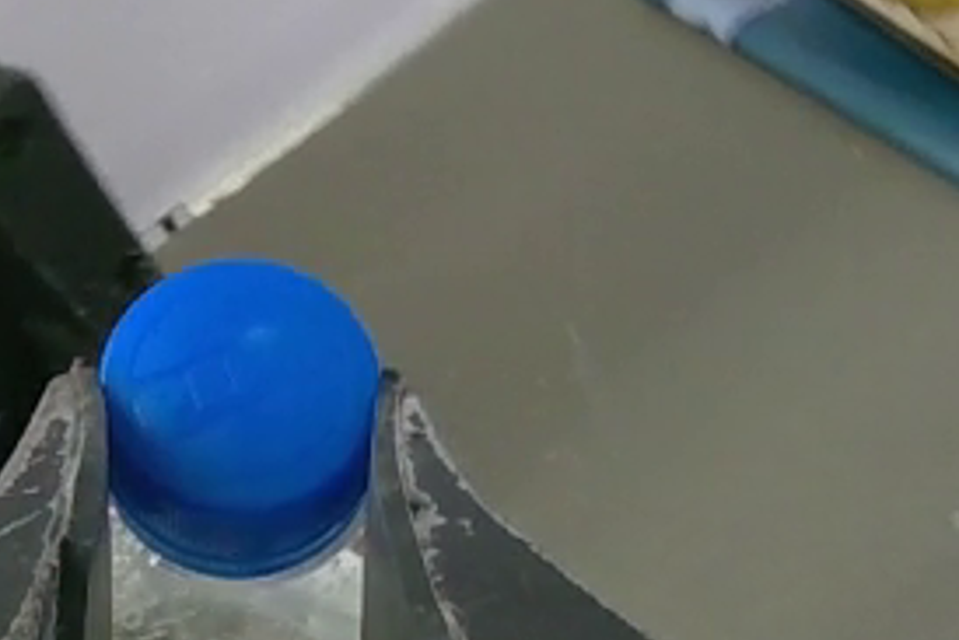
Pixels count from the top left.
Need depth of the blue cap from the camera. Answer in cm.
14
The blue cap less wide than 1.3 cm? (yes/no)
no
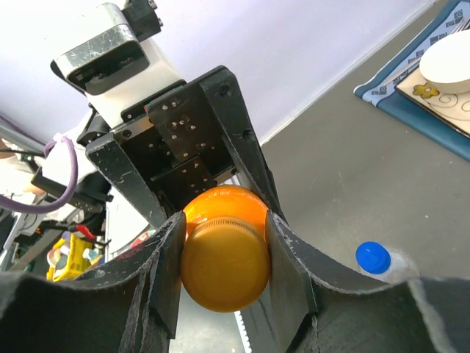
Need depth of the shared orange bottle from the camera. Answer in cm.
12
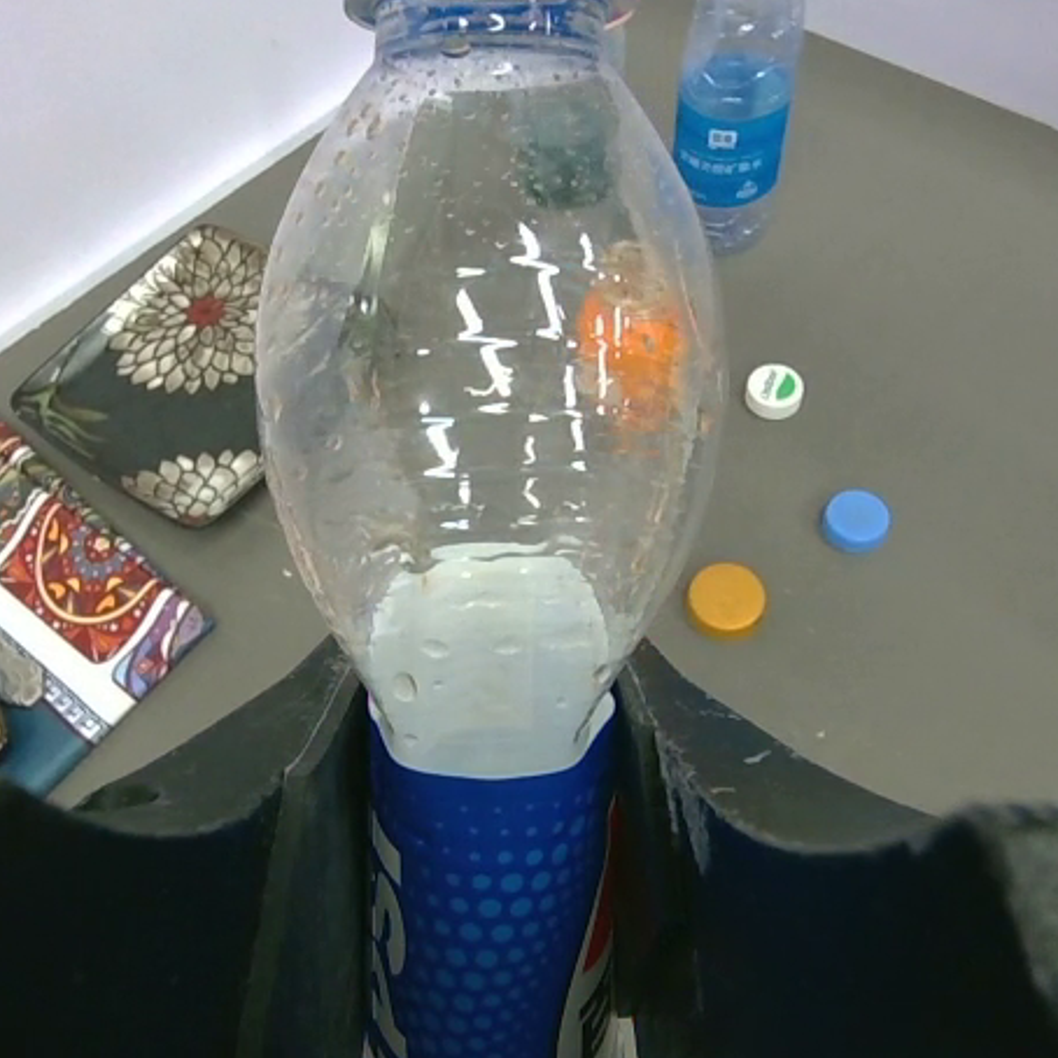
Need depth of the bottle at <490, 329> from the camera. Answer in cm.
8
